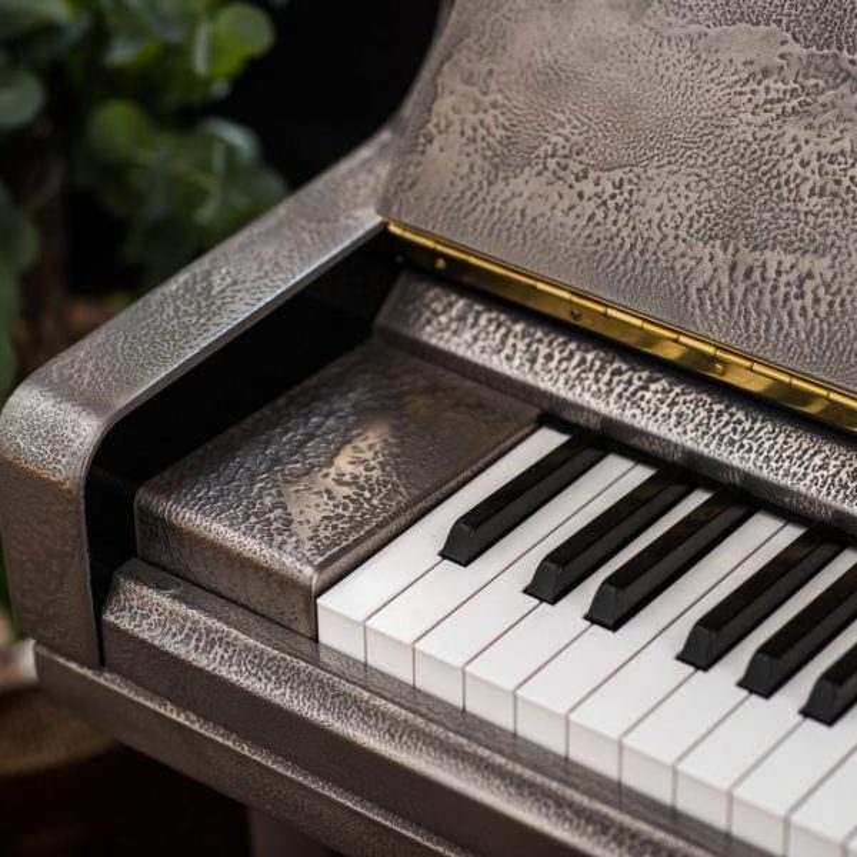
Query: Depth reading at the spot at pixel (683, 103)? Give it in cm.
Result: ~106.7 cm.
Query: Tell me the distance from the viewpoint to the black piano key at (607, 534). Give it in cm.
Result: ~104.8 cm.
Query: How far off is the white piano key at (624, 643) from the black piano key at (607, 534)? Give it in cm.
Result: ~5.5 cm.
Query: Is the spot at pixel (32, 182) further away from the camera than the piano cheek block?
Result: Yes.
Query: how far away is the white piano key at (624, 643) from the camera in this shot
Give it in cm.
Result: ~100.9 cm.
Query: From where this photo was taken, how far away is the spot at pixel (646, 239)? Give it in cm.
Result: ~106.9 cm.
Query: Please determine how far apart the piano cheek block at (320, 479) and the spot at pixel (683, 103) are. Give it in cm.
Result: ~19.9 cm.
